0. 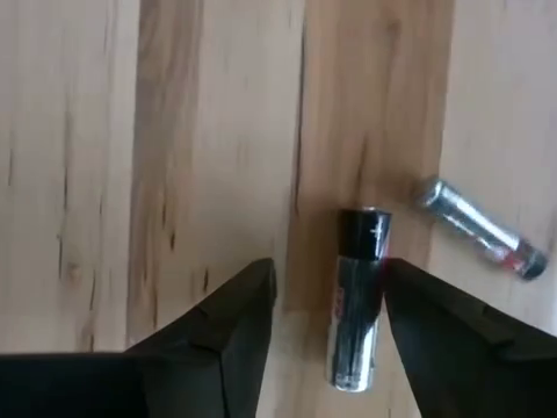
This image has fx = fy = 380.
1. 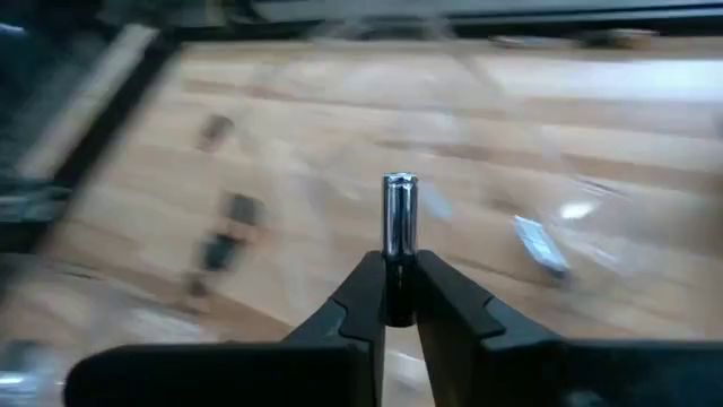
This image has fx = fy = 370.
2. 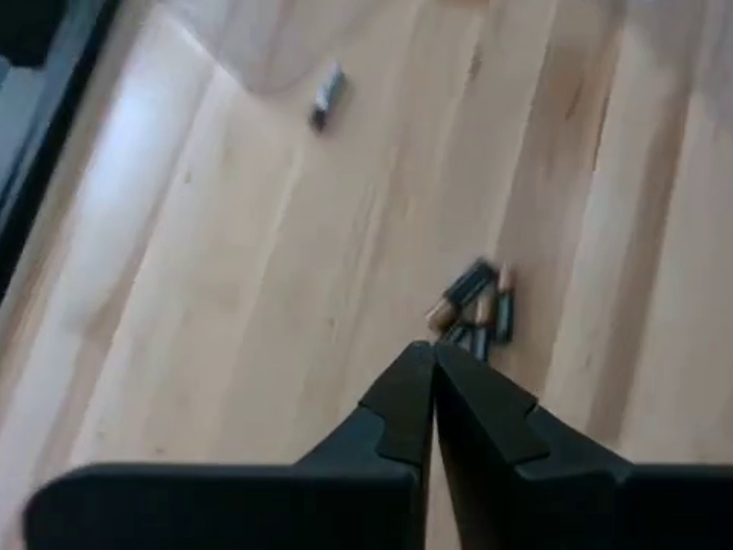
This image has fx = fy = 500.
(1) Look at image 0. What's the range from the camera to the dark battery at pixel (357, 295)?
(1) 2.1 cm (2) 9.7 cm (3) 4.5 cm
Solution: 2
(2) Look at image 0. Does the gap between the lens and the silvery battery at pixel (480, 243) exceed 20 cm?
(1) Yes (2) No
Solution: 2
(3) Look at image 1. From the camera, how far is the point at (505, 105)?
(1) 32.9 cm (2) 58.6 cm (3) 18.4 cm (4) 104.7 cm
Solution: 1
